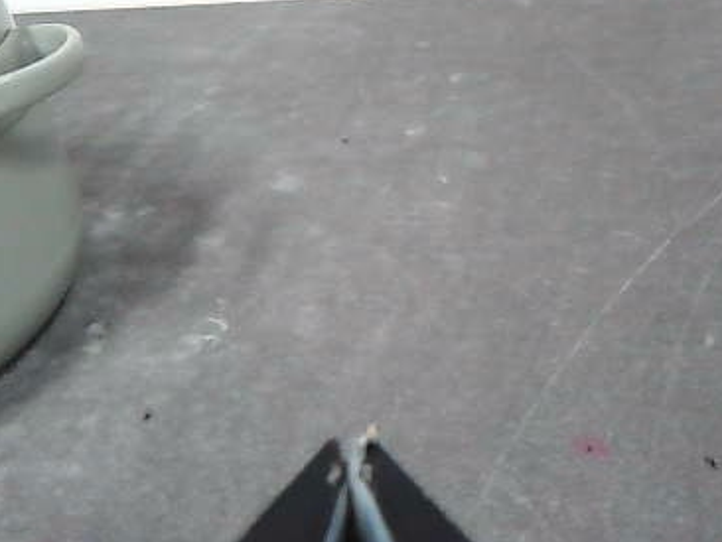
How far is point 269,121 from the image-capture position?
21.88 inches

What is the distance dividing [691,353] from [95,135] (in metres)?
0.393

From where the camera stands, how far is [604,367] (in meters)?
0.326

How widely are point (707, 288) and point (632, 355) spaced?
0.054m

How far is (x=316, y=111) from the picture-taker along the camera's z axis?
22.16 inches

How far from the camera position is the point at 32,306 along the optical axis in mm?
344

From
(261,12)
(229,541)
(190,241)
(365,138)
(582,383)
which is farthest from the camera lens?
(261,12)

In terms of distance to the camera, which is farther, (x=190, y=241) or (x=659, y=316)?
(x=190, y=241)

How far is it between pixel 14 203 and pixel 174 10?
19.51 inches

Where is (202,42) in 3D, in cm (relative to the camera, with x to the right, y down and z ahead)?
(-12.5, -18.0, 70.1)

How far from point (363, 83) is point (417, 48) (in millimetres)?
67

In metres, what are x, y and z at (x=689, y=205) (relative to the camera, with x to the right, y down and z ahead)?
(0.152, -0.030, 0.415)

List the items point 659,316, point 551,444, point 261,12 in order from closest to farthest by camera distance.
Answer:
point 551,444
point 659,316
point 261,12

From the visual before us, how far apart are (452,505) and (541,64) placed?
382 mm

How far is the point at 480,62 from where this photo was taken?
1.971 feet

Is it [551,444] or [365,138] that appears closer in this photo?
[551,444]

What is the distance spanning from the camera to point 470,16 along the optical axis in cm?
68.3

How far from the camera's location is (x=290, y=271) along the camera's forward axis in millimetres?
406

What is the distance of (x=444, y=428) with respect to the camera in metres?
0.308

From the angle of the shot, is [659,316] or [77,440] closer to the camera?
[77,440]

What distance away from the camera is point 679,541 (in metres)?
0.259

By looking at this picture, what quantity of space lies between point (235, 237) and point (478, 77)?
0.734 ft

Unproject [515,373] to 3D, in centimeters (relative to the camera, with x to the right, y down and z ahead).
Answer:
(5.7, 3.8, 32.9)
